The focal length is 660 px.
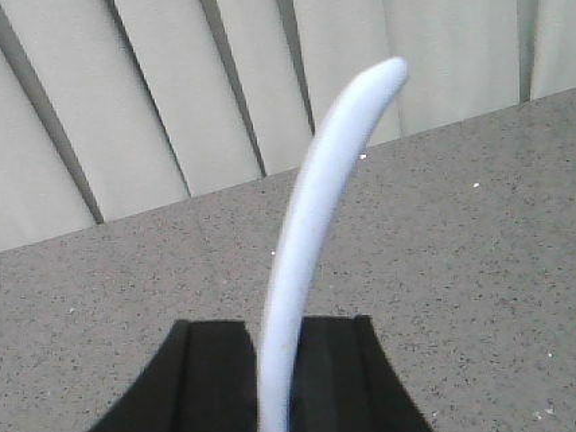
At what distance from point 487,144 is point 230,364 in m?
0.607

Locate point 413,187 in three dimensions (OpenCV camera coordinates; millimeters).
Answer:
(120, -27, 638)

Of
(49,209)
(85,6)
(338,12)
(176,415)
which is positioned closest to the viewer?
(176,415)

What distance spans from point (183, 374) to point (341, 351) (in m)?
0.026

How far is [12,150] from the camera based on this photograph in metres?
0.631

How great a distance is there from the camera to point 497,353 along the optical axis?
47.6 centimetres

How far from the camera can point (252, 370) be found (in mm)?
102

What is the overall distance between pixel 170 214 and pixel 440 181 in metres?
0.271

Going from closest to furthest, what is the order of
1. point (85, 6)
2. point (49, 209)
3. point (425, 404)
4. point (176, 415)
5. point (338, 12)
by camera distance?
point (176, 415) → point (425, 404) → point (85, 6) → point (338, 12) → point (49, 209)

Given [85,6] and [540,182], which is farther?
[540,182]

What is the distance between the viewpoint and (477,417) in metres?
0.442

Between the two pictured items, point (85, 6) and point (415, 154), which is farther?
point (415, 154)

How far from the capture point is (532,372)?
45.9 cm

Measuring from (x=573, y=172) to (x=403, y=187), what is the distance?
15.0 cm

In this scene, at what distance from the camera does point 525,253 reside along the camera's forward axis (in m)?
0.543

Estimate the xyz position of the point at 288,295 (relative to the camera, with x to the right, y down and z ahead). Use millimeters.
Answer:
(0, 13, 111)

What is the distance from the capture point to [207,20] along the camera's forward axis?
59.4 centimetres

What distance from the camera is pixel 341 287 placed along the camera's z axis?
21.87 inches

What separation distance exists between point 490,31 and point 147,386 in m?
0.637

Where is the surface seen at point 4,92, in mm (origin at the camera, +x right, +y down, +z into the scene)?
(-257, -112, 600)

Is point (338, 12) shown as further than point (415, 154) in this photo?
No

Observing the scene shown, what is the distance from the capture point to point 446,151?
67.3 centimetres

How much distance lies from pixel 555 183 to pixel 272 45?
0.283 m
